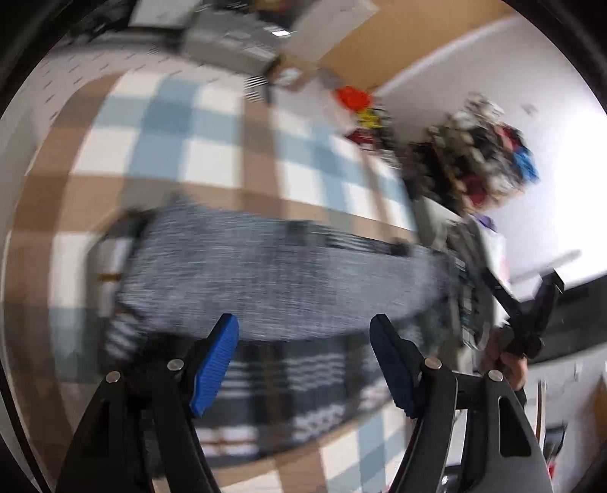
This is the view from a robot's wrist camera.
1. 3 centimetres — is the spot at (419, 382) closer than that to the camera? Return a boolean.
False
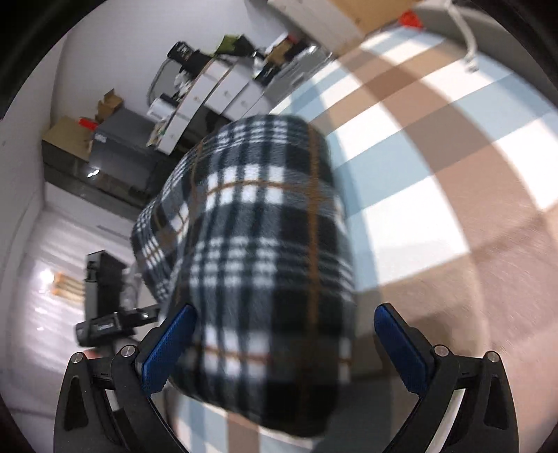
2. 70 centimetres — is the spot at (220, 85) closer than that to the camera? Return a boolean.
False
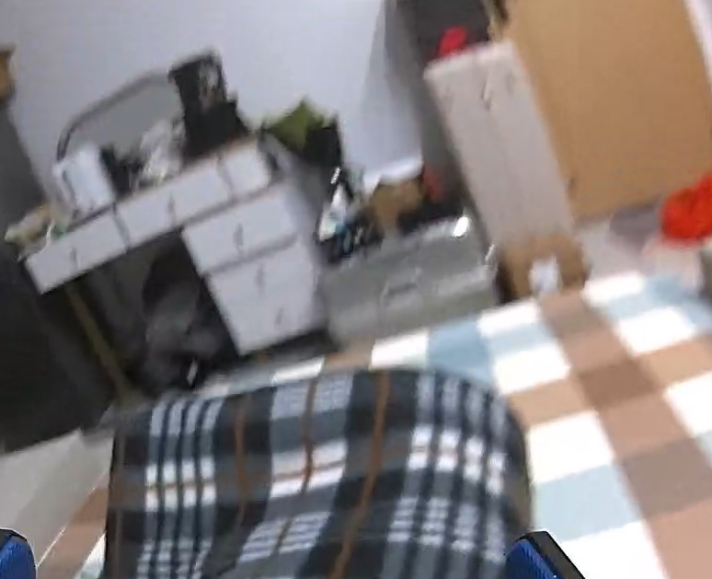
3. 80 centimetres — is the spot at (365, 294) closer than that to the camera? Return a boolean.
False
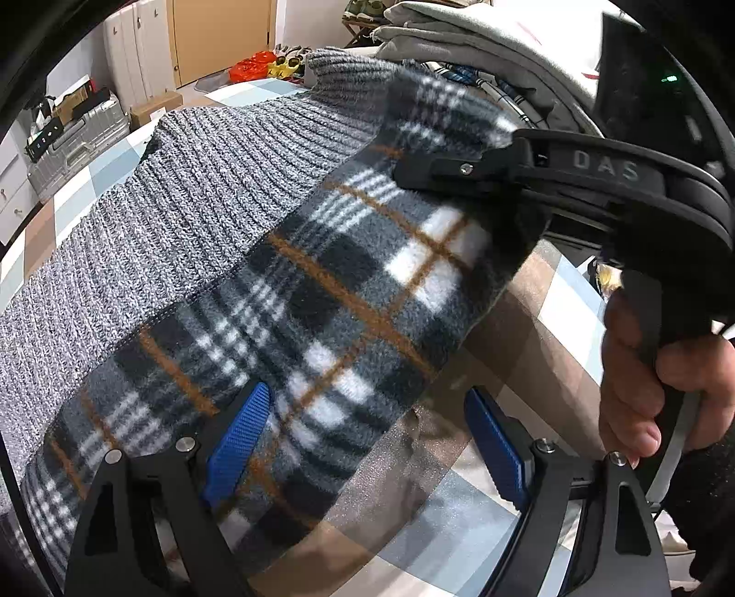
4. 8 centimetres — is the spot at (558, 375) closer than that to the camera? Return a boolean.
False
